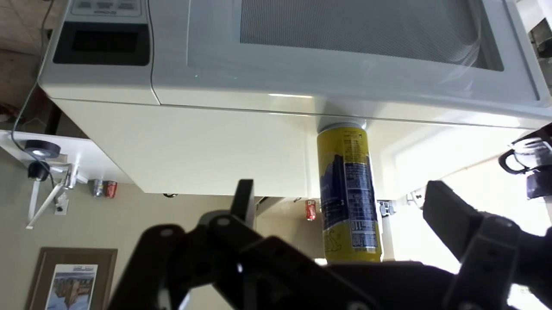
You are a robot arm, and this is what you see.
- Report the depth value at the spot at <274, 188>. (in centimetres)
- 59.6 centimetres.
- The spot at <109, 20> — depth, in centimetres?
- 30.1 centimetres.
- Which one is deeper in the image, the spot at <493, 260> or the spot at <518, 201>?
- The spot at <518, 201>.
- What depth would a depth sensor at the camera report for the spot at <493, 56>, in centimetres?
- 36.3 centimetres.
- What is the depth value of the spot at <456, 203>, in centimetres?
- 13.2 centimetres.
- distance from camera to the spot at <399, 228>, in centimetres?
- 187.6 centimetres.
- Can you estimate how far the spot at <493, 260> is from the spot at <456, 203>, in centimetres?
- 4.7 centimetres.
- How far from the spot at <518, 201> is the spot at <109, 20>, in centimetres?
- 152.2 centimetres.
